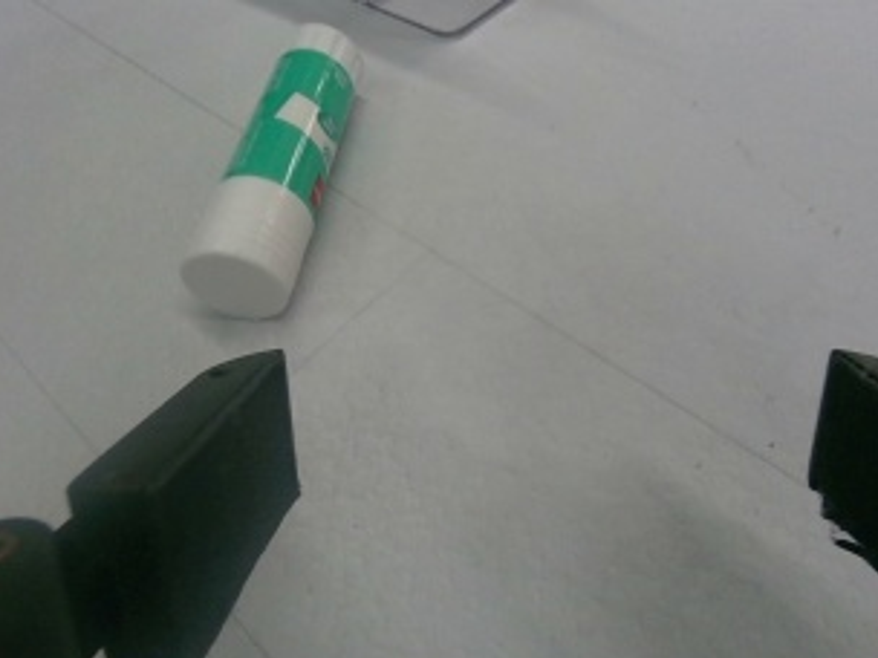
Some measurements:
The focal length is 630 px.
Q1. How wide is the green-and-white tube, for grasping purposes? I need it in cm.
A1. About 2.3 centimeters across.

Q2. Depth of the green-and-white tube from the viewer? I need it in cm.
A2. That's 14.7 centimeters.

